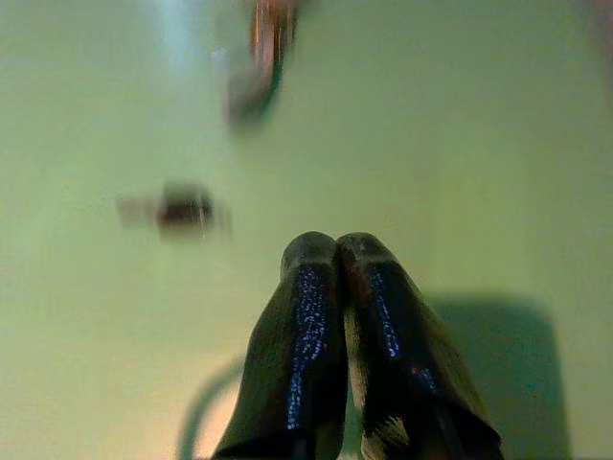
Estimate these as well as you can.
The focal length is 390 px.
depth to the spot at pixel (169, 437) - 0.11 m.
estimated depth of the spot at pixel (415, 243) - 0.14 m.
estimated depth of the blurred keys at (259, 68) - 0.19 m.
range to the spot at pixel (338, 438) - 0.07 m.
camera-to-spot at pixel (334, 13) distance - 0.21 m.
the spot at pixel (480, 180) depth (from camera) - 0.15 m.
